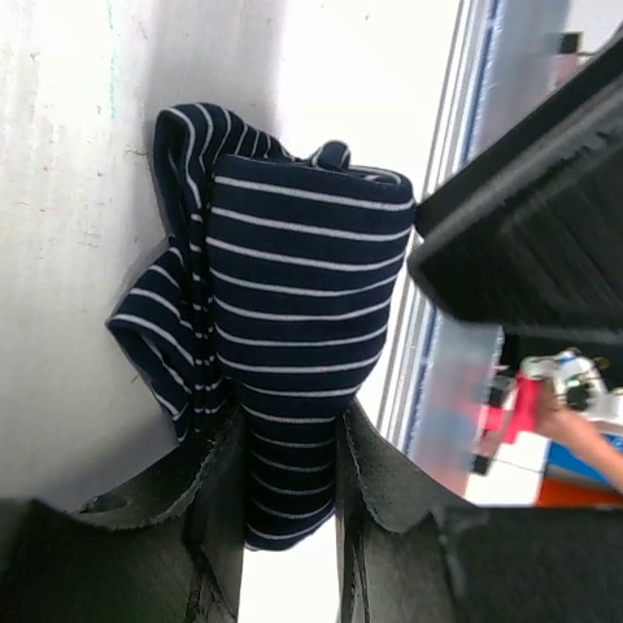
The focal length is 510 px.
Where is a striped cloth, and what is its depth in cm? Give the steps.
Position in the image: (261, 308)
Opposite edges: (125, 300), (375, 361)
Apparent span = √((375 − 125)² + (361 − 300)²) = 257 px
True span ≈ 5.8 cm
Depth = focal length × true span / apparent span = 510 × 5.8 / 257 = 11.5 cm
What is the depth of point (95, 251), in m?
0.100
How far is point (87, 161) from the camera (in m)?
0.094
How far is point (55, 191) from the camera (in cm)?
9.0
